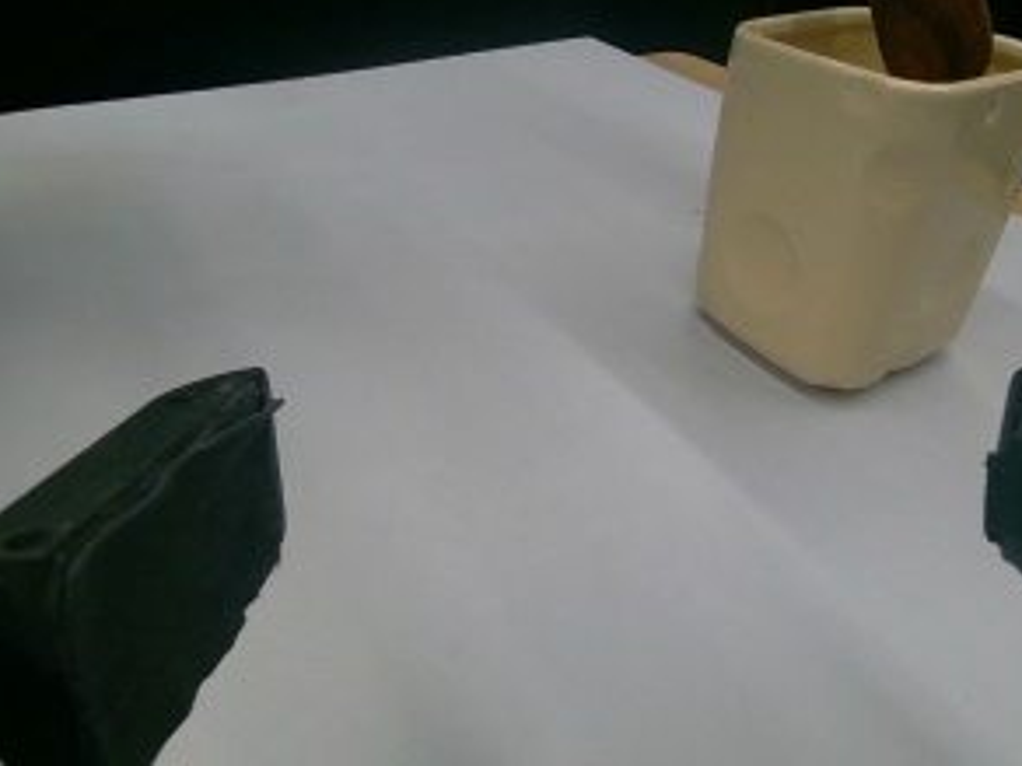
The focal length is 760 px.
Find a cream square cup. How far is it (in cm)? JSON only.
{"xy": [873, 162], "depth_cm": 21.3}
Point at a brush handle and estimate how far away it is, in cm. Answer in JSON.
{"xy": [929, 1], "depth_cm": 22.0}
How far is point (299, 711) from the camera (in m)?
0.169
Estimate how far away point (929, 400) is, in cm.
26.7
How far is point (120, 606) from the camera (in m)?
0.062
